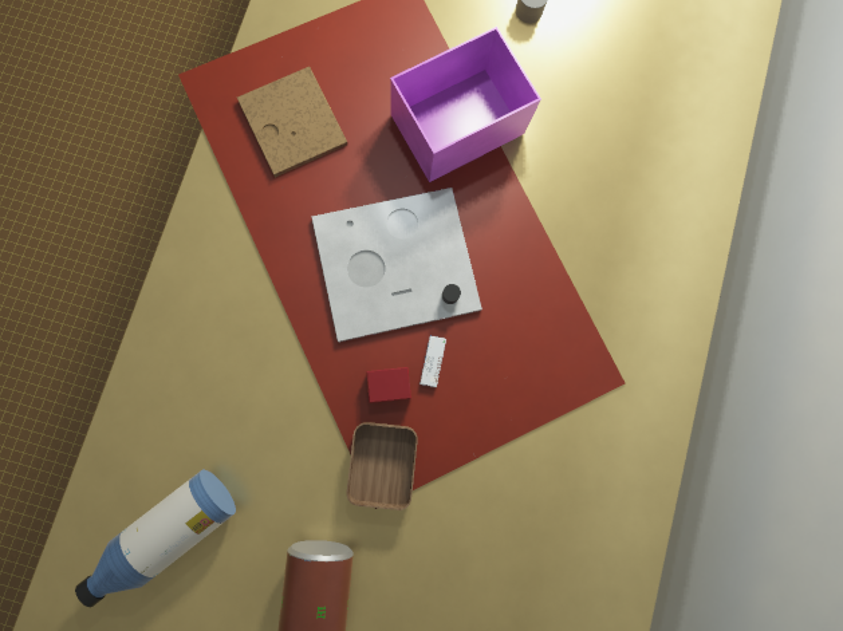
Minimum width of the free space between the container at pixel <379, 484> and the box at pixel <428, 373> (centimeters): 5.4
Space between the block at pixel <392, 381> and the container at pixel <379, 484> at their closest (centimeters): 2.3
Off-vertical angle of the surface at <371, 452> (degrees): 90
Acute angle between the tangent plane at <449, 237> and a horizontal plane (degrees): 0
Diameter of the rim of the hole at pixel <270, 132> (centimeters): 2.3
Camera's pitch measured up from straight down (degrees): 9
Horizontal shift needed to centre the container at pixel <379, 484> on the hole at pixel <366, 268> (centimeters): 24.2
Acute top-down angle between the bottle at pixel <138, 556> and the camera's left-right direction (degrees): 38
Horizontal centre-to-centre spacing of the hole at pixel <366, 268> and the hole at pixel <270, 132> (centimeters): 22.1
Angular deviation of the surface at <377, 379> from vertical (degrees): 90
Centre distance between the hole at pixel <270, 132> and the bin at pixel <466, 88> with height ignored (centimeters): 24.8
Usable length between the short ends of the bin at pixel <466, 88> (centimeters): 14.1
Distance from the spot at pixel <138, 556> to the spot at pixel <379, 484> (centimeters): 27.2
